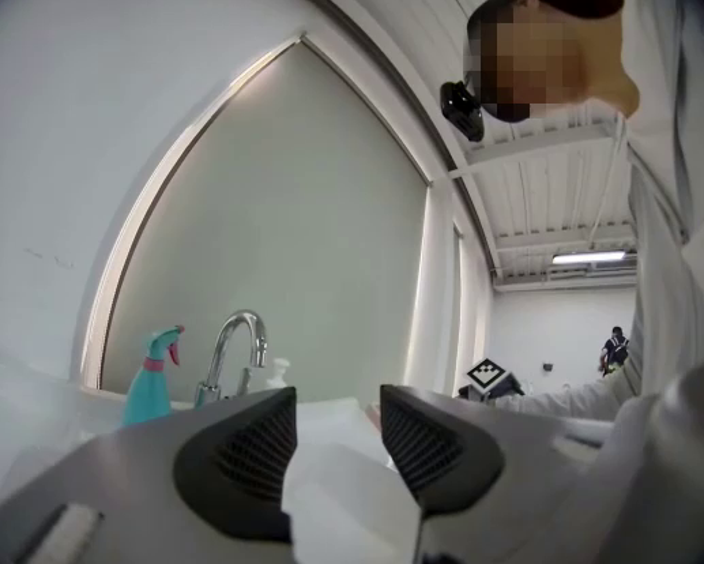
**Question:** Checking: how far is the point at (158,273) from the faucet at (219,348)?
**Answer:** Looks like 11.0 in.

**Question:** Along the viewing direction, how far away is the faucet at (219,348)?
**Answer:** The camera is 12.4 in from the faucet at (219,348).

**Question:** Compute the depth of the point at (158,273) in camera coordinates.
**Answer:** The camera is 15.0 in from the point at (158,273).

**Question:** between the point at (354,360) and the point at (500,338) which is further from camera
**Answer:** The point at (500,338) is further away.

